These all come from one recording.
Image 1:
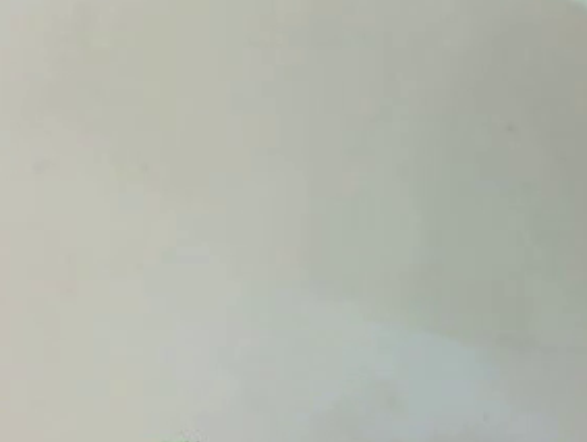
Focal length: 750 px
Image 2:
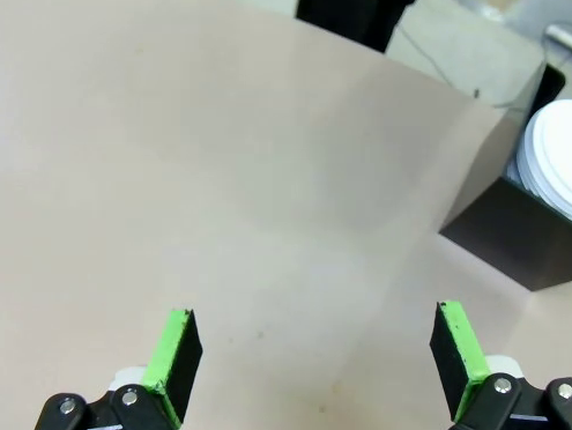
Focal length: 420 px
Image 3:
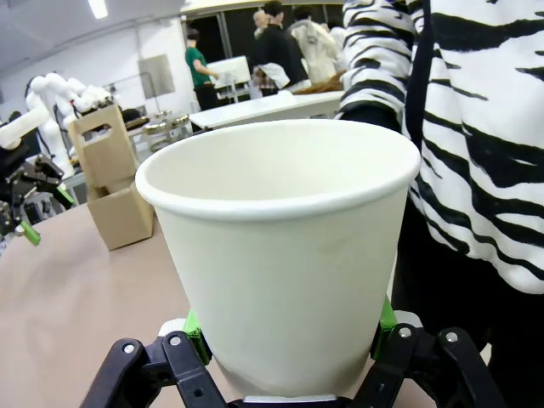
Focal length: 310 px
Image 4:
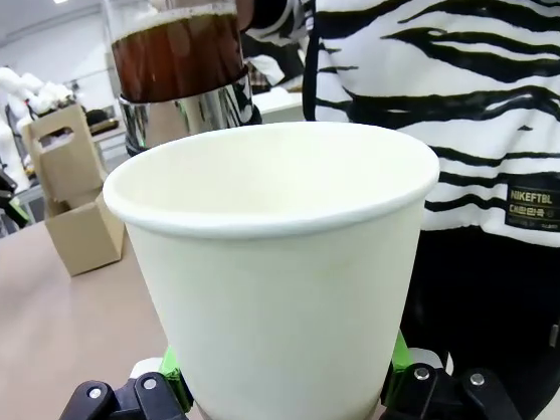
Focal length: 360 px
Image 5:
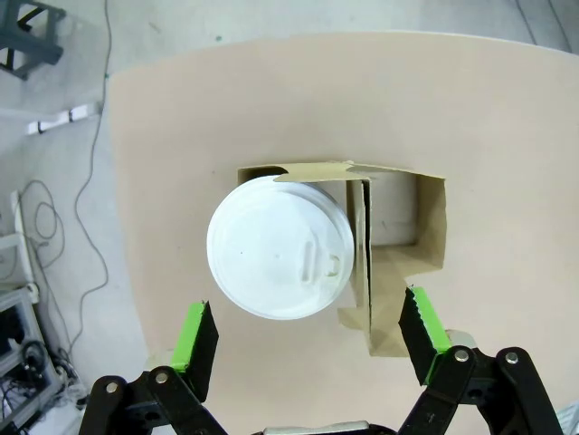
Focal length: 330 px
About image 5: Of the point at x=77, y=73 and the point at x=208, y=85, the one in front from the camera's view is the point at x=208, y=85.
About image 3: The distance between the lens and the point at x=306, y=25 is two hundred eighty-three centimetres.
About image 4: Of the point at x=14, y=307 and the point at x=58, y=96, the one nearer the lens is the point at x=14, y=307.
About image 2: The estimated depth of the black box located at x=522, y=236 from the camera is twenty-seven centimetres.
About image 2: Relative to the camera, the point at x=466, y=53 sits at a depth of one hundred forty-five centimetres.
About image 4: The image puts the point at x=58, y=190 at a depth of forty-nine centimetres.
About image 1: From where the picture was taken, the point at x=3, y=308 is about forty centimetres away.
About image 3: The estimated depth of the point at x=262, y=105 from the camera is one hundred sixty-five centimetres.
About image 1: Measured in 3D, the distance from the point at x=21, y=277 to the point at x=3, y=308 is two centimetres.
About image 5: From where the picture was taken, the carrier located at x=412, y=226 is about thirty-five centimetres away.
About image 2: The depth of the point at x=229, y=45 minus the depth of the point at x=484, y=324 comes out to nine centimetres.
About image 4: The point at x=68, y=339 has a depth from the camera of thirty-three centimetres.
